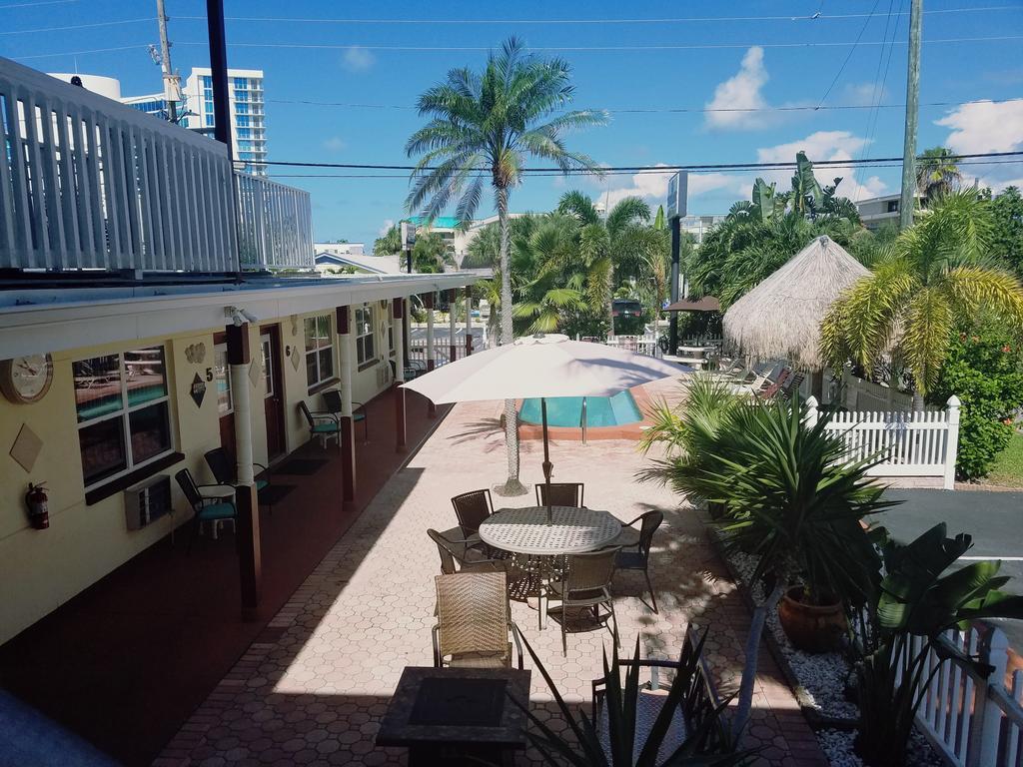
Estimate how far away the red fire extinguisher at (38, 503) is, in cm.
597.7
